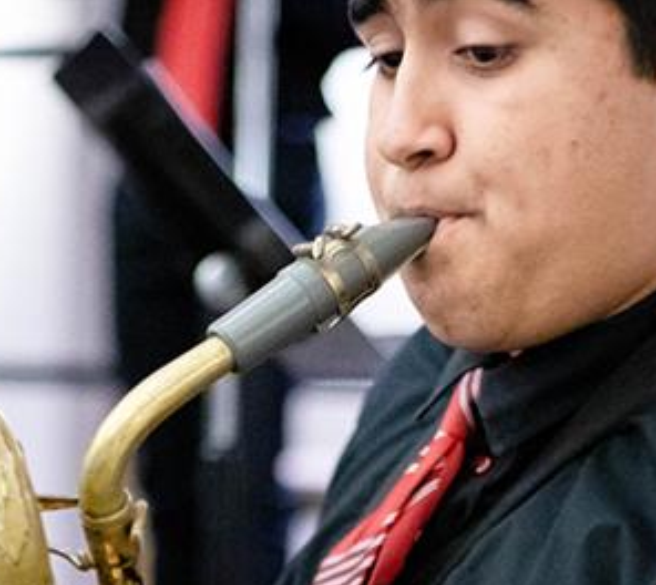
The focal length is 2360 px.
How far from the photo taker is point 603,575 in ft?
4.71

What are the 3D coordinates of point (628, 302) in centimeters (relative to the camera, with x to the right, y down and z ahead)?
(20, 1, 157)

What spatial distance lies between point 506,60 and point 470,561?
33 cm

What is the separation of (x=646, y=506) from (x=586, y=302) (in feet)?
0.54

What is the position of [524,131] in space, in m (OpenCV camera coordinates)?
(0.12, -0.10, 1.50)

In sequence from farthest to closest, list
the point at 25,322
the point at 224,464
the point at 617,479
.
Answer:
the point at 25,322
the point at 224,464
the point at 617,479

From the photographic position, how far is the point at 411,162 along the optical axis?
1546mm

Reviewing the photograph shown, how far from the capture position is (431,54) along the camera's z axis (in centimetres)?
154

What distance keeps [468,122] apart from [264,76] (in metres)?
2.24

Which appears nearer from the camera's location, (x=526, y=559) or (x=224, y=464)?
(x=526, y=559)

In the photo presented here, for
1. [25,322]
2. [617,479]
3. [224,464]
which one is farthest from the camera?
[25,322]

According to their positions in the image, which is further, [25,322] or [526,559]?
[25,322]

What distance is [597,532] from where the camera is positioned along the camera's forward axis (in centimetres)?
145

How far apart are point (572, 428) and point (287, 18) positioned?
2591mm

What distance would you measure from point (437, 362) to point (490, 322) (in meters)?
0.37

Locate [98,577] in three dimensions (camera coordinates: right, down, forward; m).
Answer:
(-0.17, 0.21, 1.72)

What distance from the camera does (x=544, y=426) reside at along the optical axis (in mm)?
1593

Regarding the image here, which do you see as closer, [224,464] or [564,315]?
[564,315]

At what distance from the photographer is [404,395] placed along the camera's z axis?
1.91 meters

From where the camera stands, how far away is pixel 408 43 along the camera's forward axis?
1.55m

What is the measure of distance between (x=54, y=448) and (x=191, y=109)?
107 inches

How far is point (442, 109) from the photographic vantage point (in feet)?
5.00

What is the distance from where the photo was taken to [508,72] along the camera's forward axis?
1.51 metres
